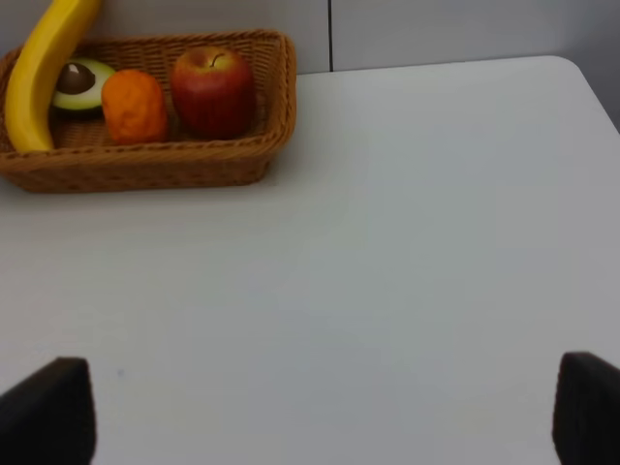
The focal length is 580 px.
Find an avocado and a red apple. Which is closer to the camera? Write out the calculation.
Avocado: at (82, 77), depth ≈ 58.6 cm
Red apple: at (211, 79), depth ≈ 53.1 cm
Comparison: 53.1 < 58.6
Answer: red apple
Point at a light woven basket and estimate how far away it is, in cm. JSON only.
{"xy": [84, 164], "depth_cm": 49.4}
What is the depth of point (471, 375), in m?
0.404
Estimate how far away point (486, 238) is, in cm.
49.0
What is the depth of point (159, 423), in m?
0.393
